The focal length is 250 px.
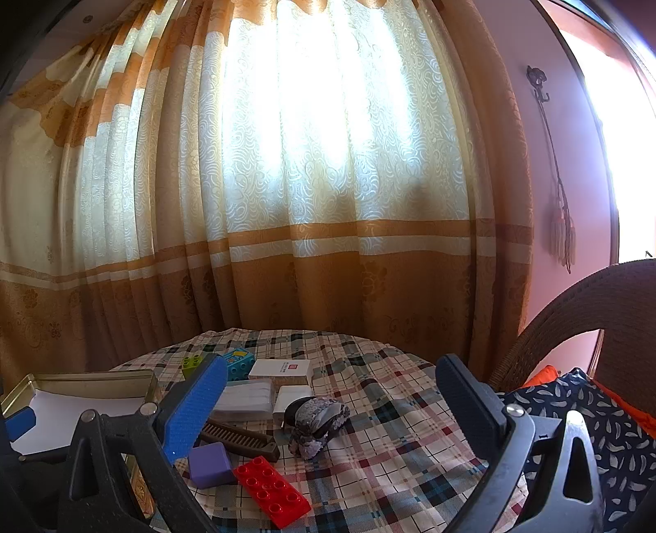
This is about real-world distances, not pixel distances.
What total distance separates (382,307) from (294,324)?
0.231 meters

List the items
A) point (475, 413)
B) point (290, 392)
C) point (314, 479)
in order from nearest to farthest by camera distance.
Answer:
point (475, 413), point (314, 479), point (290, 392)

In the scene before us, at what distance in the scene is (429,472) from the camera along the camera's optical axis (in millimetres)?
147

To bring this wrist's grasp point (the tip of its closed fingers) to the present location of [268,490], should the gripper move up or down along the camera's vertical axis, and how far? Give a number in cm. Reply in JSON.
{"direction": "down", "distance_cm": 11.7}

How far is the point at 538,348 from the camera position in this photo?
12.68 inches

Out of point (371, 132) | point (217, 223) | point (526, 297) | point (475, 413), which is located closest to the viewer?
point (475, 413)

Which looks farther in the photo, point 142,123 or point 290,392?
point 142,123

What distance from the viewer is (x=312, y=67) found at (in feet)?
1.406

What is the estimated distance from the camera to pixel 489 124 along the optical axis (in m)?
0.333

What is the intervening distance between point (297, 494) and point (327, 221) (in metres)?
0.481

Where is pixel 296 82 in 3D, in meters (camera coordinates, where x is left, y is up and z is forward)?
(0.078, 0.457, 0.436)

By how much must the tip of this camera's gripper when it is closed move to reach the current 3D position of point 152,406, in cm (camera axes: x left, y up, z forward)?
(6.2, -0.6, -6.7)

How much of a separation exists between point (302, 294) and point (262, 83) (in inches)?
20.72

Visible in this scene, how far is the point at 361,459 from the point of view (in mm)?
178

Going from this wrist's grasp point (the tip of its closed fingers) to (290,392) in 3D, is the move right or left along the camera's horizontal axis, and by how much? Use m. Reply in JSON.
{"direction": "left", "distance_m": 0.045}

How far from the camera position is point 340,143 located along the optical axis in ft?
1.592

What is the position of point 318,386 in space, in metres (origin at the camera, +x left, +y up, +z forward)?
(0.015, -0.130, 0.299)

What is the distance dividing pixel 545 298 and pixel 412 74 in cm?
59.4

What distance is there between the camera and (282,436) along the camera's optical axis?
21.8 cm

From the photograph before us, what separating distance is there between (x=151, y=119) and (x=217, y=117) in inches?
12.09

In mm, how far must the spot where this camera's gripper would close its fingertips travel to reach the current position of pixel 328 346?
257

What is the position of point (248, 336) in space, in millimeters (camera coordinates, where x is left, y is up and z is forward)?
(150, -99, 437)

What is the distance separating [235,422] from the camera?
0.235 meters

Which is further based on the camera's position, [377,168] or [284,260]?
[284,260]

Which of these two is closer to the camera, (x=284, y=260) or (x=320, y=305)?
(x=320, y=305)

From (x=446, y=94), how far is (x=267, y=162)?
41.2 centimetres

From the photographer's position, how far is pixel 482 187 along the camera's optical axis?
1.160ft
